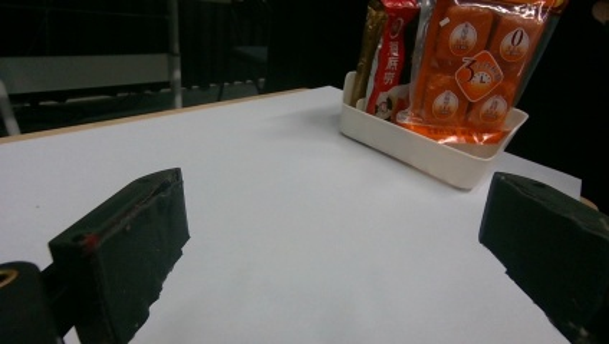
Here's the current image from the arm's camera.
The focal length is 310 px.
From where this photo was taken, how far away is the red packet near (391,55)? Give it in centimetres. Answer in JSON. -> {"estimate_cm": 41.6}
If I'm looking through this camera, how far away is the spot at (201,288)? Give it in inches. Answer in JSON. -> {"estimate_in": 8.5}
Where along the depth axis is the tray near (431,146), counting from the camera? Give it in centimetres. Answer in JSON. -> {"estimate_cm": 39.8}
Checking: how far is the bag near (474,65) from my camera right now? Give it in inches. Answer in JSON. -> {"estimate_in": 15.0}
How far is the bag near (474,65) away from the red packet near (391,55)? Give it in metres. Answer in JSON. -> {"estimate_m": 0.103}
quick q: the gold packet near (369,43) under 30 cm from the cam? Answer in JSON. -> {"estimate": false}
